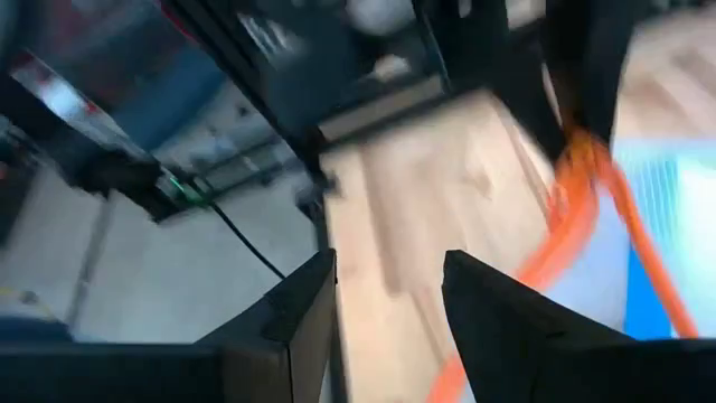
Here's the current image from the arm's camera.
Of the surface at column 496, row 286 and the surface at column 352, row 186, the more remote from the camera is the surface at column 352, row 186.
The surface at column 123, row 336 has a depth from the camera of 1643 mm.
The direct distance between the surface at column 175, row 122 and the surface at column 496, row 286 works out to 1477 mm.
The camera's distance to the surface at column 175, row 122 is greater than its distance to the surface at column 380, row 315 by 999 mm.
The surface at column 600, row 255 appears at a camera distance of 293 mm.
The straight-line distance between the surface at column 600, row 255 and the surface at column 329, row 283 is 292 mm.
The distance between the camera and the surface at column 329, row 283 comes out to 88 mm.
